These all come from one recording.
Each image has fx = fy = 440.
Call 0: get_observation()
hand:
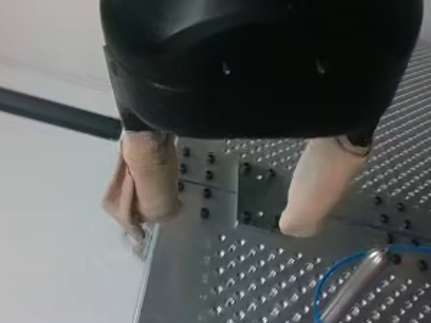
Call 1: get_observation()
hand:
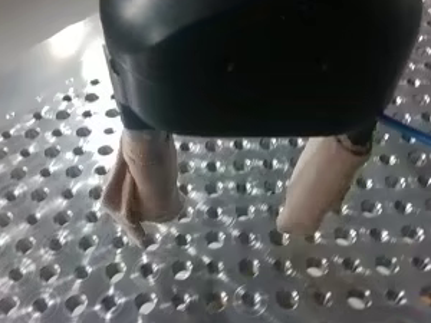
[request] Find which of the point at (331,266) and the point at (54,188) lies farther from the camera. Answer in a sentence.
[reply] That would be the point at (54,188).
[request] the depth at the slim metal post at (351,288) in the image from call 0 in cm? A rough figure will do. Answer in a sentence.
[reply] Its depth is about 25cm.
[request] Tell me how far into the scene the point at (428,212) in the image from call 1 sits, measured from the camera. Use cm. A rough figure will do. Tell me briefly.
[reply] 19cm.
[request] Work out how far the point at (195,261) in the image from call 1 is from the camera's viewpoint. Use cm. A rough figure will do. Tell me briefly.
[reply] Estimated at 18cm.
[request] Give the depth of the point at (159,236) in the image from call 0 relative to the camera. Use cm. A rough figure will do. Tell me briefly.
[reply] 41cm or so.
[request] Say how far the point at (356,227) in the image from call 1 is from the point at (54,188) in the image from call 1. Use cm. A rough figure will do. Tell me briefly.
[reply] Roughly 14cm.
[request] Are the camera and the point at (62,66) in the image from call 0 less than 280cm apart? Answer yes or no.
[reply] yes
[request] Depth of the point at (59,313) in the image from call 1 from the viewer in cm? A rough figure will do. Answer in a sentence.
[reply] It's roughly 17cm from the lens.
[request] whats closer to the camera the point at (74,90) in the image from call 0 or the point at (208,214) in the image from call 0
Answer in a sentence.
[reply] That would be the point at (208,214) in the image from call 0.
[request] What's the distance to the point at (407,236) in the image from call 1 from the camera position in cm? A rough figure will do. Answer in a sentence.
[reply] It's about 19cm away.
